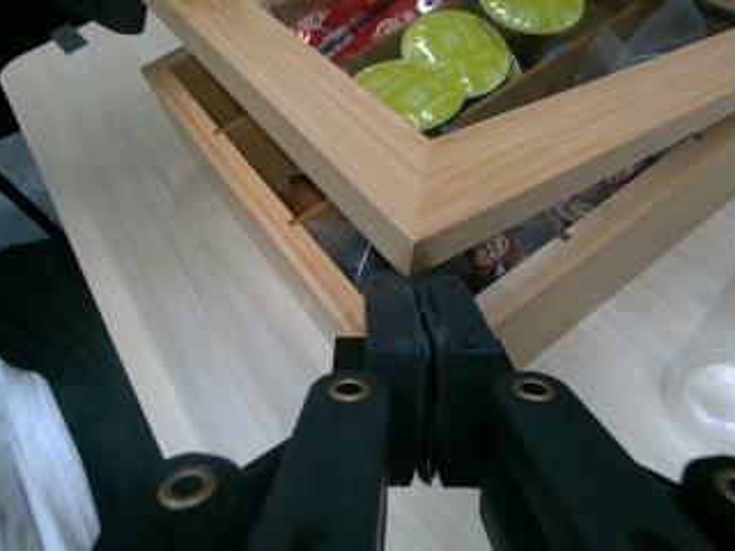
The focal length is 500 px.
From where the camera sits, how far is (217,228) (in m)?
0.295

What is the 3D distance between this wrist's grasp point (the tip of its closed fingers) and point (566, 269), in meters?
0.077

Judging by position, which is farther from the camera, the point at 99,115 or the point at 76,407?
the point at 99,115

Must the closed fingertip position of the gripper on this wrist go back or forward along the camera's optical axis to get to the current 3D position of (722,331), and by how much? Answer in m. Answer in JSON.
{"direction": "forward", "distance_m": 0.040}

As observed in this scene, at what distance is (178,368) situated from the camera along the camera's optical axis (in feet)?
0.820

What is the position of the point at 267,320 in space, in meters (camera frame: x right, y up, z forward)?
(-0.051, -0.023, 0.257)

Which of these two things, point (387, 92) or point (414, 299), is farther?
point (387, 92)

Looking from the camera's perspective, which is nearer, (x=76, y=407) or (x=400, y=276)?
(x=400, y=276)

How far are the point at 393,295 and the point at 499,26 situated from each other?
208 mm

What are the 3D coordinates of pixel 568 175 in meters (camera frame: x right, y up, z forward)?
(0.040, 0.020, 0.098)

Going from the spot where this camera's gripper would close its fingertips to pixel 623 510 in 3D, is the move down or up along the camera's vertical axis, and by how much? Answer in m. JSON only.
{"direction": "down", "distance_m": 0.016}

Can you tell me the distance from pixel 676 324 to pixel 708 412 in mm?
56

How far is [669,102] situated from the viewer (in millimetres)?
126

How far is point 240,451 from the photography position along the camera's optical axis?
22.3cm

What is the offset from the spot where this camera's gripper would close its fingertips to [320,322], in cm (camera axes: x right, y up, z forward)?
(-3.1, -1.6, 12.9)

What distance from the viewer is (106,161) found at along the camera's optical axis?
1.121ft

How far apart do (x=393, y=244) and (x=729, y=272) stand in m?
0.223

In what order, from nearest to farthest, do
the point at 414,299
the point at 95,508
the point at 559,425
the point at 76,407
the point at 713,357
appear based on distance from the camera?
1. the point at 559,425
2. the point at 414,299
3. the point at 713,357
4. the point at 95,508
5. the point at 76,407

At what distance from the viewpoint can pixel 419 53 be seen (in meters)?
0.236

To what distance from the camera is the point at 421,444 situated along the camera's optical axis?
0.077 m

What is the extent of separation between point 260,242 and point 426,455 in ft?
0.656

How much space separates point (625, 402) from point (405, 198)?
17.5cm

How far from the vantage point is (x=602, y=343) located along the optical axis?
226mm

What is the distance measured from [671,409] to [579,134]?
15.0 centimetres

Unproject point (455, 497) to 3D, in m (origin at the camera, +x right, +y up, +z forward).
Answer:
(0.036, -0.089, 0.201)

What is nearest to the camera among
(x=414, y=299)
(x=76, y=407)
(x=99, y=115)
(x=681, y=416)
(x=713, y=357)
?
(x=414, y=299)

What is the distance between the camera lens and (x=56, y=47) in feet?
1.418
